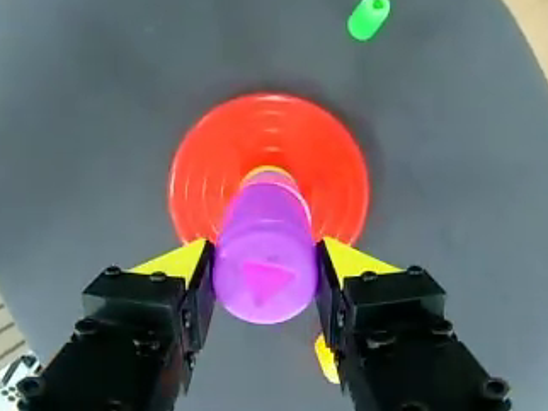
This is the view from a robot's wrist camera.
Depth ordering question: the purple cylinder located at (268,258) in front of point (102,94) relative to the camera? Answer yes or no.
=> yes
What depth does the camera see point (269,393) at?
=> roughly 13.4 inches
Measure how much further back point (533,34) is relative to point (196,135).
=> roughly 27.8 inches
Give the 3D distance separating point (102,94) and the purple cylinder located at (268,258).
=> roughly 11.4 inches
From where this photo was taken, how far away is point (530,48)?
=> roughly 11.9 inches
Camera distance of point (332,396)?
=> roughly 13.5 inches
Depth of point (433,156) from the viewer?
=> roughly 12.4 inches
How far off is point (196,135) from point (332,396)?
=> roughly 11.6 inches
